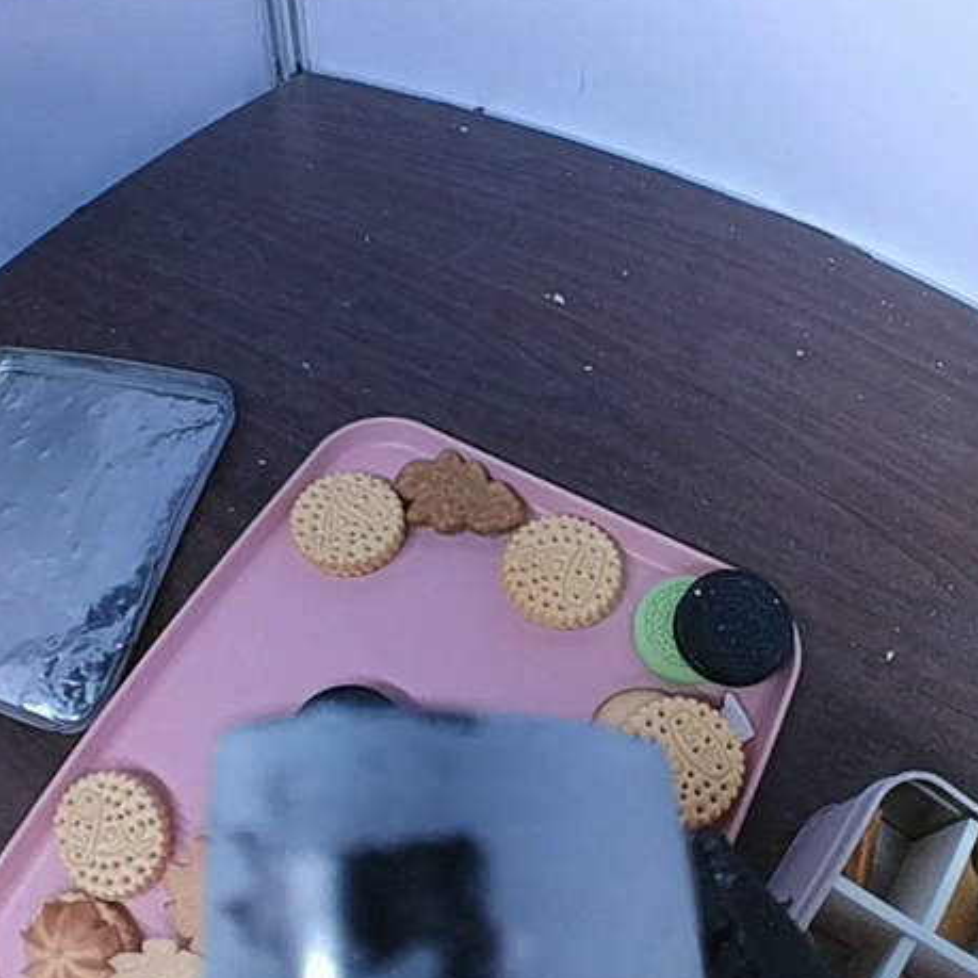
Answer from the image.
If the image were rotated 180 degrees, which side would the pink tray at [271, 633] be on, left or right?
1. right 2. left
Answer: 1
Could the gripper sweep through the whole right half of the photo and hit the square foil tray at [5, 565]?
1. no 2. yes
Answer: 1
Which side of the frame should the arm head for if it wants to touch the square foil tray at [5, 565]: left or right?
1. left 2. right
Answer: 1
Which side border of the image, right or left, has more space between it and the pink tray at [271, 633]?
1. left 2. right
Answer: 2
